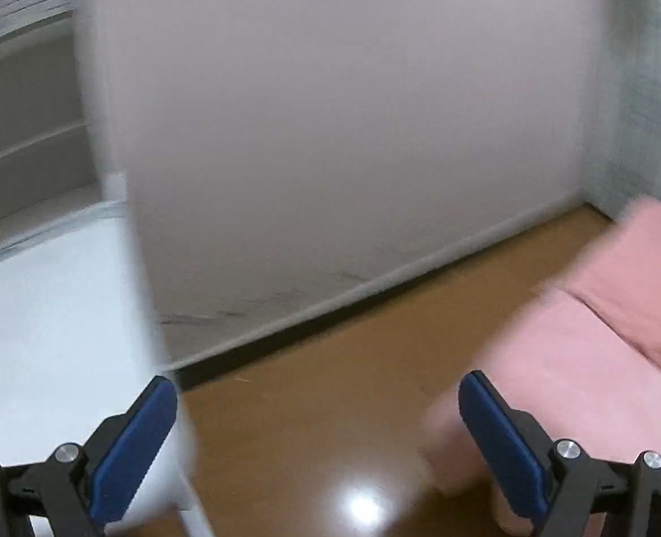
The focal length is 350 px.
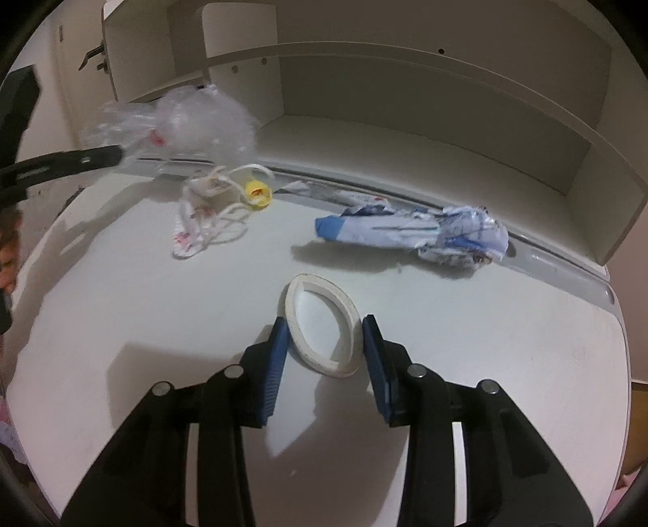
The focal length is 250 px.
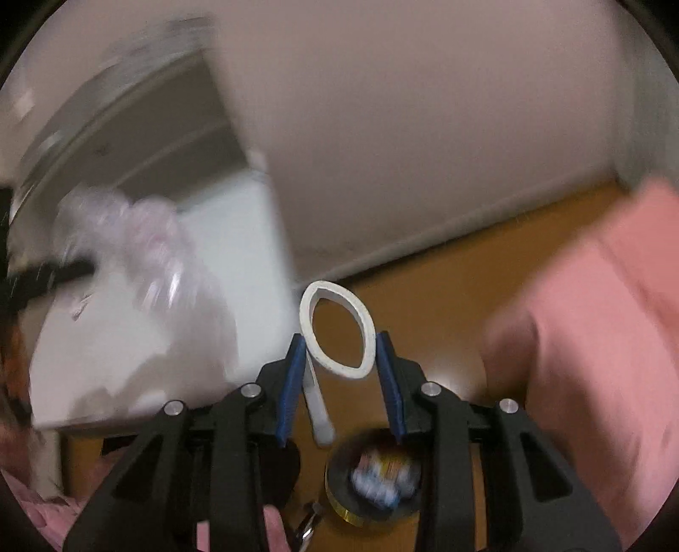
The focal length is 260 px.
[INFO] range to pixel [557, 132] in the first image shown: 131.5 centimeters
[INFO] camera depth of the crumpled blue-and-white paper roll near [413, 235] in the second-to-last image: 13.5 centimeters
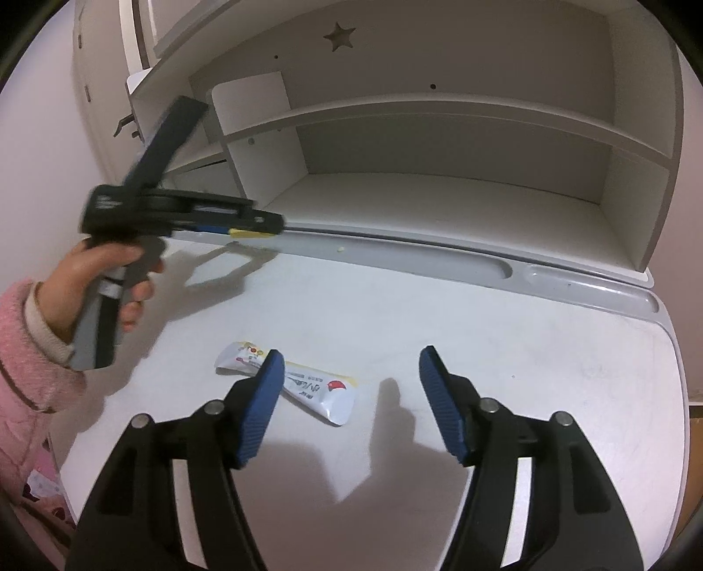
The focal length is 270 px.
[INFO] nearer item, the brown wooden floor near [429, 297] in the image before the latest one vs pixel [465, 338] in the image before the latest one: pixel [465, 338] in the image before the latest one
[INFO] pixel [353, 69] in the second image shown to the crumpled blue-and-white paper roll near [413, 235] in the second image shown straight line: 28.9 centimeters
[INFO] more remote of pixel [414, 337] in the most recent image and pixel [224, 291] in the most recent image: pixel [224, 291] in the most recent image
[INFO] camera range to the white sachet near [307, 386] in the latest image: 15.2 centimeters
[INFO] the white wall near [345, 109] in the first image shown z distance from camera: 75.0 centimeters
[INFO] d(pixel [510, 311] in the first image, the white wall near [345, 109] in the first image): 95.1 centimeters
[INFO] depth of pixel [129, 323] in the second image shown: 12.5 centimeters
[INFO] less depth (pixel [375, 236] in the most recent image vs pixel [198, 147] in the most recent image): pixel [375, 236] in the most recent image
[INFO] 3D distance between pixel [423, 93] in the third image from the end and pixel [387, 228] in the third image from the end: 26.3 centimeters
